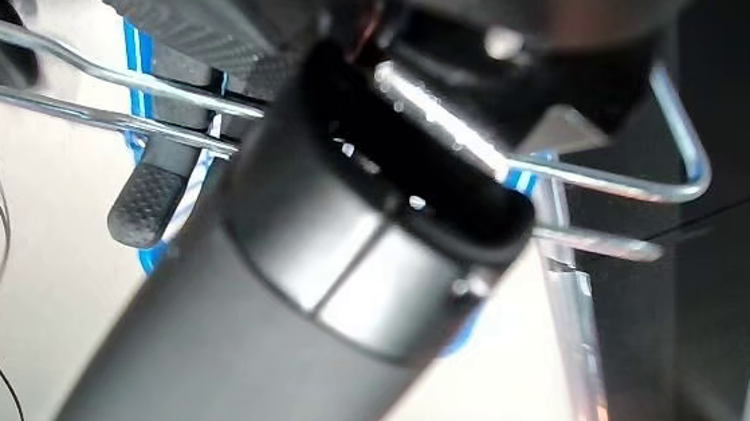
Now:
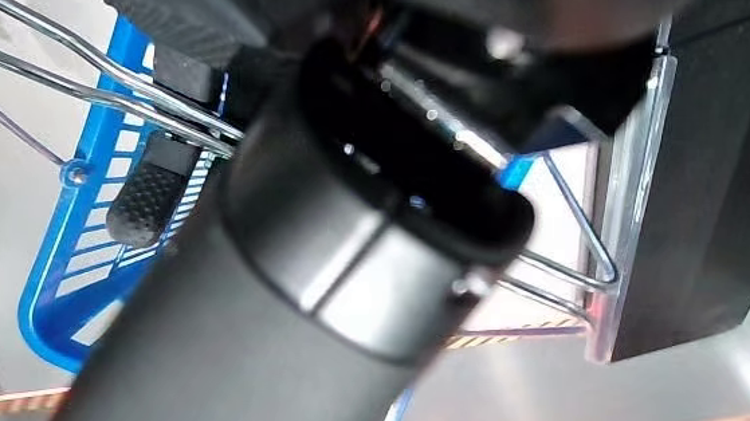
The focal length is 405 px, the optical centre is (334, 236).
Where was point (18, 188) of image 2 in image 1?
[75, 348]
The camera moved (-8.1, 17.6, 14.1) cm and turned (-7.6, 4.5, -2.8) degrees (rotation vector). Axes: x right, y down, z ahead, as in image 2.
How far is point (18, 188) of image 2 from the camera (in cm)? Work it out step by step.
Match in image 1: (75, 348)
Lens distortion: small
With the camera's turn undone = (75, 348) rotated by (7.6, -4.5, 2.8) degrees = (31, 283)
Disparity in y = 283 − 188 = 95 px
Pixels from centre = 283 − 236 = 47 px
Depth = (focal length × move down − pixels from centre × move ahead) ÷ disparity = (405 × 17.6 − 47 × 14.1) ÷ 95 = (7128 − 662.7) ÷ 95 = 6465.3 ÷ 95 = 68.1 cm
